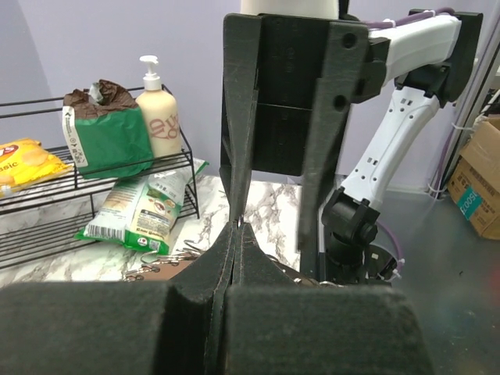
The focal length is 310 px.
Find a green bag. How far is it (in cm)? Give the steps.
Pixel: (105, 133)
Edges: (66, 142), (143, 120)
Span in pixels = sqrt((143 - 66)**2 + (142 - 120)**2) = 80 px
True span ~ 12.9 cm
Distance from the camera = focal length * true span / span in pixels = 310 * 12.9 / 80 = 50.0 cm
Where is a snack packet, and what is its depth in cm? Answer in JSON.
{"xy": [26, 164], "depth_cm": 51.5}
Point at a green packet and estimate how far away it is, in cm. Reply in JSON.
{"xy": [136, 218], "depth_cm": 56.7}
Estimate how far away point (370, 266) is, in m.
0.579
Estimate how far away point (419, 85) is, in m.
0.446
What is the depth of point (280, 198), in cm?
75.7
